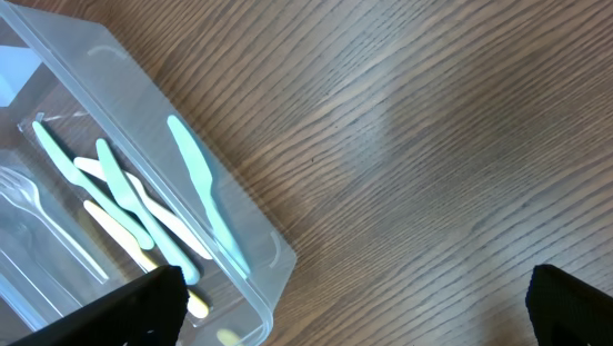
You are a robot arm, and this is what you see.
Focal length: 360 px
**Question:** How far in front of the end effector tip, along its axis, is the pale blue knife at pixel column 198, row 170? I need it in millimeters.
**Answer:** approximately 226 millimeters

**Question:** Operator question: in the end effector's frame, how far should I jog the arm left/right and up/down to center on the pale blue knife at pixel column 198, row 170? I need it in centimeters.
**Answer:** 14.7 centimeters to the left, then 8.9 centimeters down

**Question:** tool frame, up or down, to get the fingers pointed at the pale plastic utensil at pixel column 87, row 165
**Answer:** down

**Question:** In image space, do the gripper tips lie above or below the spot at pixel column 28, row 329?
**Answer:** above

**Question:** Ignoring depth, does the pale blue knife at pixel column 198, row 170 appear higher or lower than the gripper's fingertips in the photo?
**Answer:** higher

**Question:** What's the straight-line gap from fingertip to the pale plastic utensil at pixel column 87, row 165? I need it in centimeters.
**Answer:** approximately 38.5 centimeters

